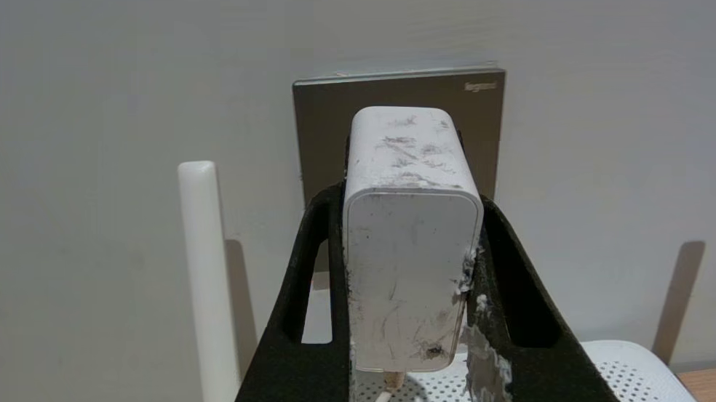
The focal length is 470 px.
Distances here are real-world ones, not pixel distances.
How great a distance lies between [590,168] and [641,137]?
2.6 centimetres

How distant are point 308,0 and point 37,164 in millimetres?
128

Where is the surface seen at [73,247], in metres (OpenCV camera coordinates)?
(-0.127, 0.021, 0.210)

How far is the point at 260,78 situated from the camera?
188 millimetres

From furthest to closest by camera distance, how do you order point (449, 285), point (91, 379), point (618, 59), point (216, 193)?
point (91, 379) > point (618, 59) > point (216, 193) > point (449, 285)

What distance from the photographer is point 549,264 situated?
23.8 cm

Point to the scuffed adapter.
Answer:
(411, 281)

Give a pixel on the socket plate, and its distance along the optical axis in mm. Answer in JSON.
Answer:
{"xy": [397, 92], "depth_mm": 186}

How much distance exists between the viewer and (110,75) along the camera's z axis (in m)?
0.18

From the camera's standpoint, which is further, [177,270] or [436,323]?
[177,270]

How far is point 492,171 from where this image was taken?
0.20 meters

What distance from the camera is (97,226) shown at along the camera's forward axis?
0.21m

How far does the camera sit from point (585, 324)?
0.26 metres

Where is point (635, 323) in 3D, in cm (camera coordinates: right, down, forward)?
(15.7, 6.9, 26.1)

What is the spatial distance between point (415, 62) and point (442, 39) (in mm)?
13

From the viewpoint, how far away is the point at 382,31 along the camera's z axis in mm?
184

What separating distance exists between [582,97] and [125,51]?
0.18 meters

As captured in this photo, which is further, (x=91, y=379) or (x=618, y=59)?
(x=91, y=379)

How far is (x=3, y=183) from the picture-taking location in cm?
19.5
